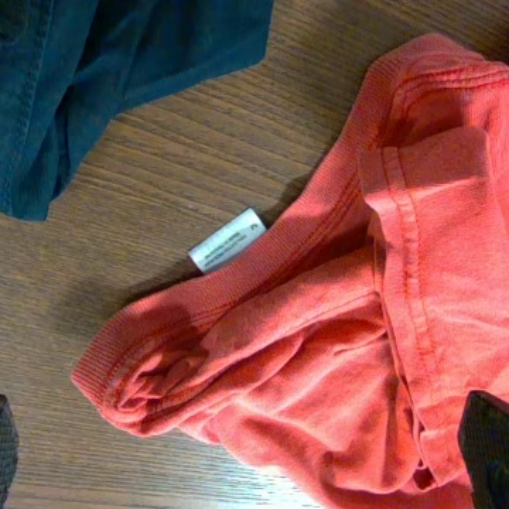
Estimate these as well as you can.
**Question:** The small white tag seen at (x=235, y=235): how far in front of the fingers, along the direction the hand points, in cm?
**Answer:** Around 11.0 centimetres

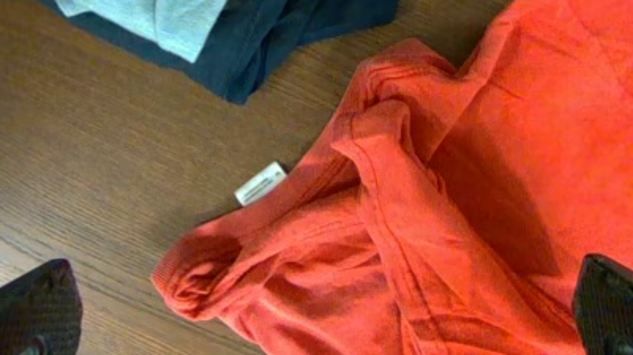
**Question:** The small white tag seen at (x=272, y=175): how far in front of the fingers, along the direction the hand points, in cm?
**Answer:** Around 19.2 centimetres

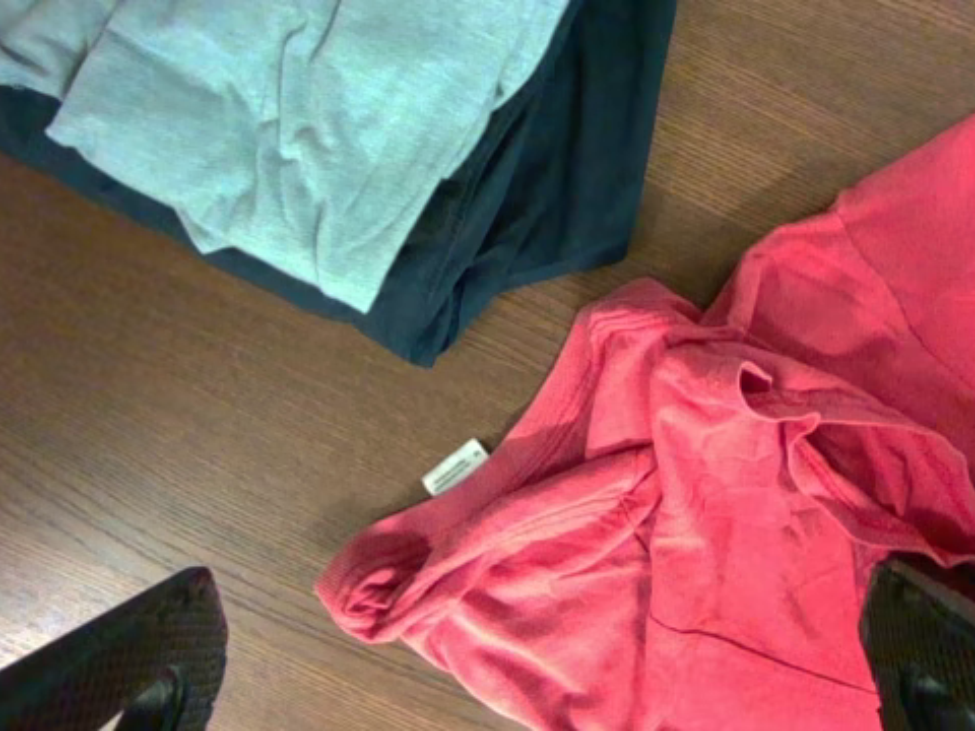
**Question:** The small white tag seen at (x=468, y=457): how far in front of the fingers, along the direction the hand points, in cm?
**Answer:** Around 19.2 centimetres

